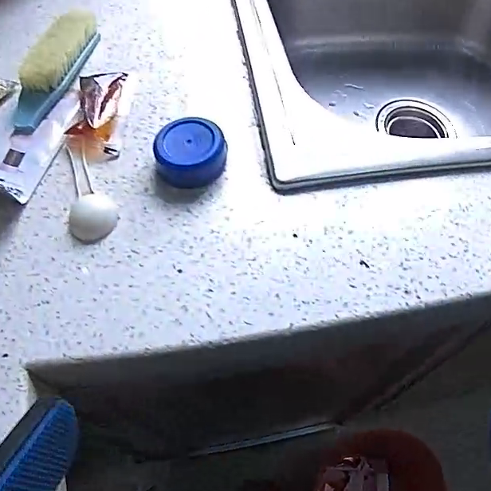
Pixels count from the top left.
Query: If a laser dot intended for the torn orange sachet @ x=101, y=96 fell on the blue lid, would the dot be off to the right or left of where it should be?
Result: right
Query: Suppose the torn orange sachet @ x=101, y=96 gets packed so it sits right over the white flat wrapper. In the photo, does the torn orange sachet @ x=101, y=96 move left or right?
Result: left
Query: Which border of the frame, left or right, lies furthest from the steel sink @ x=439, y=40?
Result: left
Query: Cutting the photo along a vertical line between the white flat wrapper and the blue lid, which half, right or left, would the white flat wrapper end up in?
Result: left
